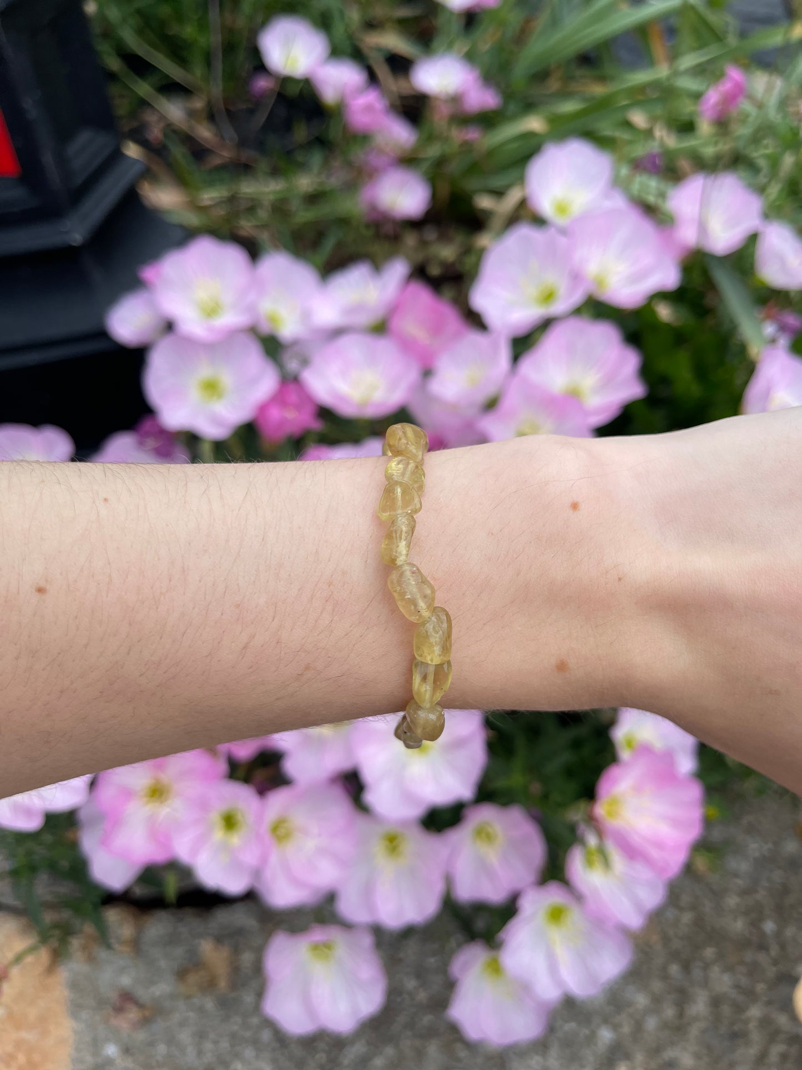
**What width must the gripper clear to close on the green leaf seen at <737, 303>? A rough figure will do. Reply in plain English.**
The real-world width of the green leaf seen at <737, 303> is close to 0.01 m.

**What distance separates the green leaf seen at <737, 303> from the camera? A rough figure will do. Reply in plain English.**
The green leaf seen at <737, 303> sits 0.45 m from the camera.

